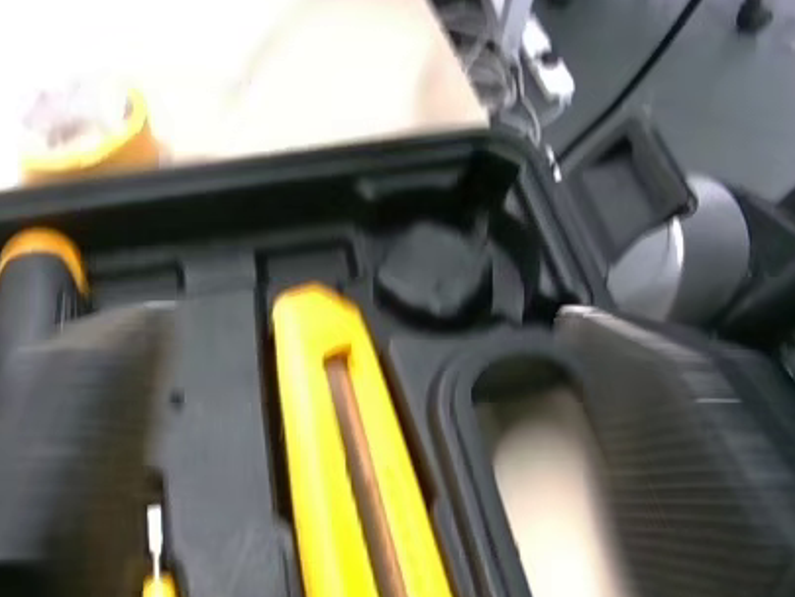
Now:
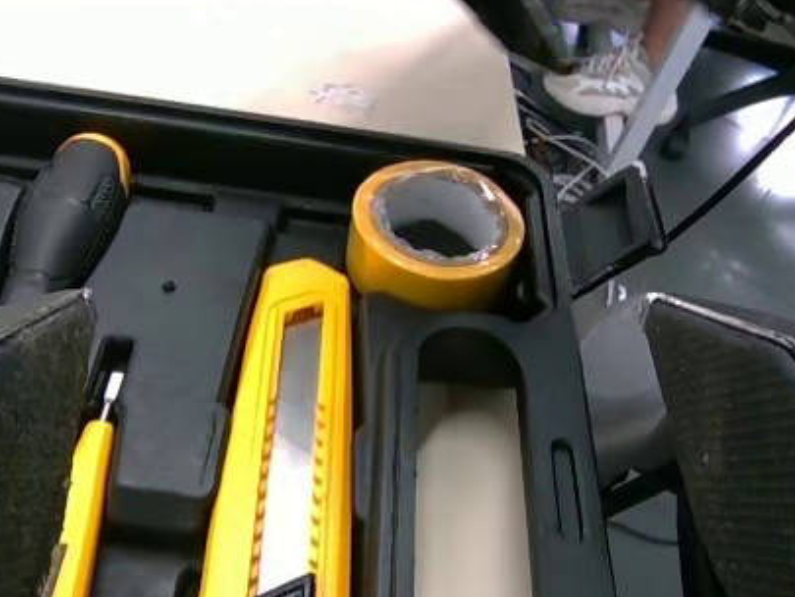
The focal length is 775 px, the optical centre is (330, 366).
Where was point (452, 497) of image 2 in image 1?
[545, 539]
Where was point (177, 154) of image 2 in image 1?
[127, 230]
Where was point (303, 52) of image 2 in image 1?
[204, 44]
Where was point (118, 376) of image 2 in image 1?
[156, 513]
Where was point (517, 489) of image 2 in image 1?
[607, 510]
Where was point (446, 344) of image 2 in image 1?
[491, 375]
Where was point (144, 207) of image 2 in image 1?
[114, 307]
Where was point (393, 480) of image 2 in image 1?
[490, 553]
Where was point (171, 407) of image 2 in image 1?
[230, 542]
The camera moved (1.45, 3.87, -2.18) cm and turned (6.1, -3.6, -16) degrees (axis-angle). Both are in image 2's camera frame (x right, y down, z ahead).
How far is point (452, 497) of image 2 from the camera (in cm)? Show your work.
In image 1: (545, 539)
Lens distortion: small
With the camera's turn undone = (545, 539) rotated by (-6.1, 3.6, 16) degrees = (535, 694)
Parallax in y = 694 - 497 = 197 px
Pixels from centre = 694 - 366 = 328 px
Depth = (focal length * move down - pixels from centre * move ahead) / parallax = (775 * 3.87 - 328 * (-2.18)) / 197 = (2999.25 - (-715.04)) / 197 = 3714.29 / 197 = 18.9 cm
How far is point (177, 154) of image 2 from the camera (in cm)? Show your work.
In image 1: (127, 230)
Lens distortion: small
With the camera's turn undone = (127, 230) rotated by (-6.1, 3.6, 16) degrees = (213, 272)
Parallax in y = 272 - 154 = 118 px
Pixels from centre = 272 - 366 = -94 px
Depth = (focal length * move down - pixels from centre * move ahead) / parallax = (775 * 3.87 - (-94) * (-2.18)) / 118 = (2999.25 - 204.92) / 118 = 2794.33 / 118 = 23.7 cm
